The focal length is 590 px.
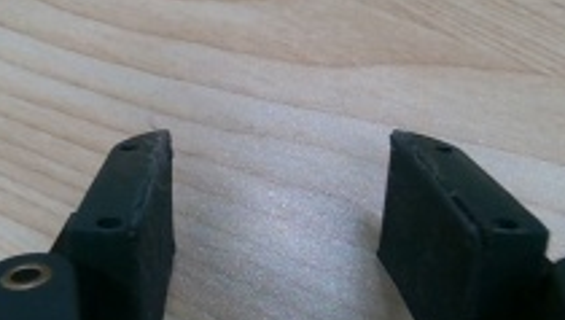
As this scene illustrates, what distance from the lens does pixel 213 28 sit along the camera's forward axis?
0.137 m

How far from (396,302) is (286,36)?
6.5cm

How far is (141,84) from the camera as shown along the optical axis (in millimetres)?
128

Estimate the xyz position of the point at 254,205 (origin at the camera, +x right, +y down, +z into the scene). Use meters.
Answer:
(-0.006, 0.009, 0.115)

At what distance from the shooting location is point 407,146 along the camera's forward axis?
8.8cm

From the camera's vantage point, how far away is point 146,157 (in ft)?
0.281

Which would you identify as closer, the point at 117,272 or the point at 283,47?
the point at 117,272

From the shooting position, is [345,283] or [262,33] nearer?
[345,283]

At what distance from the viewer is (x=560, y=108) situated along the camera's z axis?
0.130 metres

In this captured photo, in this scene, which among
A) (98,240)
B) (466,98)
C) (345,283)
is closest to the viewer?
(98,240)

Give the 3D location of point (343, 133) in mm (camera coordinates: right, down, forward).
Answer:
(12, -6, 124)

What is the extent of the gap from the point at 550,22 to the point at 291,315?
0.093 meters

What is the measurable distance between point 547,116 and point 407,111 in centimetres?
2.9

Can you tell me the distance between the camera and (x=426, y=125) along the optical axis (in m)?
0.126

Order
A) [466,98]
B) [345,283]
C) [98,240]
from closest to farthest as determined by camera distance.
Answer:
[98,240] < [345,283] < [466,98]

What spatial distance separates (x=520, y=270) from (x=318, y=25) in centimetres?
8.5

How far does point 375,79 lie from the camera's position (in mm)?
131

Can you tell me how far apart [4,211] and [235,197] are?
0.046 metres

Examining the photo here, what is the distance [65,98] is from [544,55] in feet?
0.353

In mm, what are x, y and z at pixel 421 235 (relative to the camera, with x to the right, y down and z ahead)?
(19, 10, 83)

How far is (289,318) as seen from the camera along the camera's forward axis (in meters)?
0.104

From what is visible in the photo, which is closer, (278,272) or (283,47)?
(278,272)

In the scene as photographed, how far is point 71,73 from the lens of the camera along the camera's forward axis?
129 millimetres
